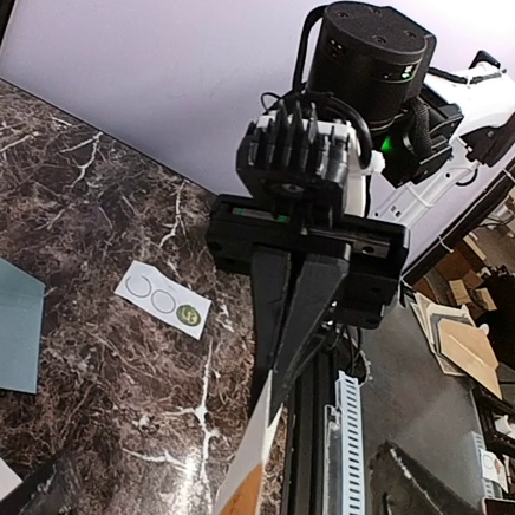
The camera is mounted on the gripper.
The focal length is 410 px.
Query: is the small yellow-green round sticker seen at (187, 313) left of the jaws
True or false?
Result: true
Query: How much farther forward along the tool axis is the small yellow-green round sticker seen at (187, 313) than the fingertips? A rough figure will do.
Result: 14 inches
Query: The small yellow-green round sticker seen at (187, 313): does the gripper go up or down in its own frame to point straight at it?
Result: down
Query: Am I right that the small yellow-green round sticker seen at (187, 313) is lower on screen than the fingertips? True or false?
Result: false
